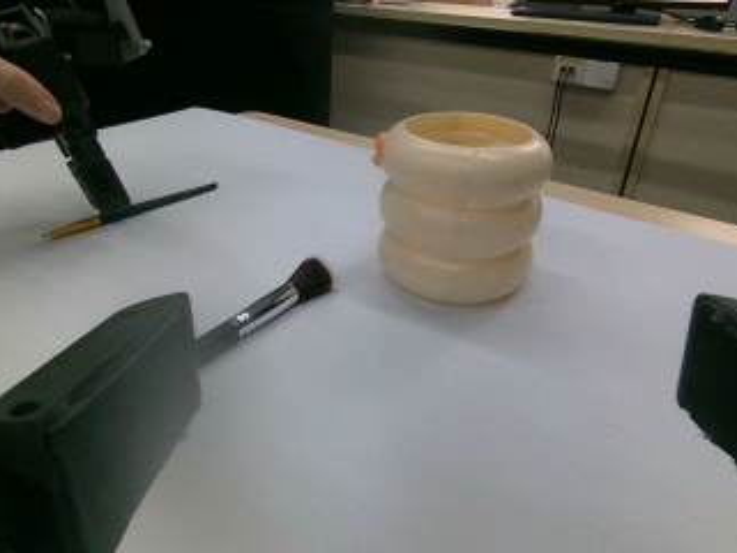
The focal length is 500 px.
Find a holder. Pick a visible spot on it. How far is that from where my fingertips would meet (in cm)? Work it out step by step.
Where the fingertips would meet: pixel (432, 304), depth ≈ 11.2 cm
Holder: pixel (464, 208), depth ≈ 27.8 cm
Forward = object depth - fingertip depth = 27.8 - 11.2 = 16.6 cm
Right of the fingertips ≈ 3.0 cm
Down from the fingertips ≈ -4.3 cm
Total distance = √(forward² + right² + down²) = √(16.6² + 3.0² + (-4.3)²) = 17.4 cm
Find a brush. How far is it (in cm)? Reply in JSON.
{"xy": [275, 302], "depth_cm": 29.3}
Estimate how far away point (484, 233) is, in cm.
28.4
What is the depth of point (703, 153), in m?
1.353
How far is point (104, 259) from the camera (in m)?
0.344
